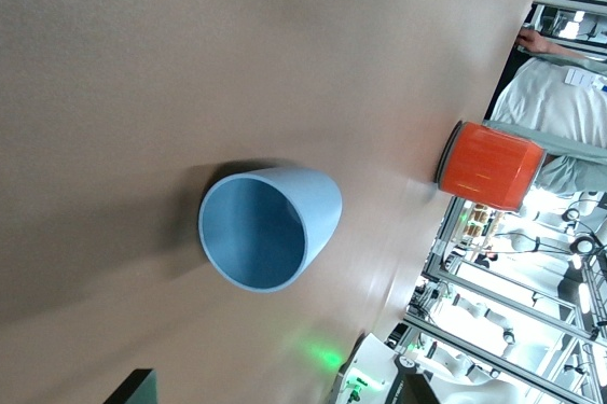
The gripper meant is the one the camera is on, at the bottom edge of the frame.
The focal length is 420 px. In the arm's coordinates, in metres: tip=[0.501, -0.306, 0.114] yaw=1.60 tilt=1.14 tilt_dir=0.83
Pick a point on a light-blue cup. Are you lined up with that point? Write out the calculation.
Light-blue cup: pixel (267, 220)
Going straight down, the gripper lands at: (82, 273)
Offset right in the picture ≈ 0.138 m
Offset up in the picture ≈ -0.065 m, after correcting for the viewing angle (in raw pixels, the point is above the landing spot)
Picture right, in the arm's axes = (cos(yaw), sin(yaw)) = (cos(1.60), sin(1.60)) = (-0.029, 1.000)
Picture up, in the arm's axes = (-sin(yaw), cos(yaw)) = (-1.000, -0.029)
Move = offset right × picture right + offset up × picture up = 0.138 × (-0.029, 1.000) + (-0.065) × (-1.000, -0.029) = (0.061, 0.140) m
New position = tip + move = (0.501, -0.306) + (0.061, 0.140) = (0.562, -0.166) m
Length of the move = √(0.061² + 0.140²) = 0.153 m
Lined up (within 0.02 m)? 0.153 ≥ 0.02, so no
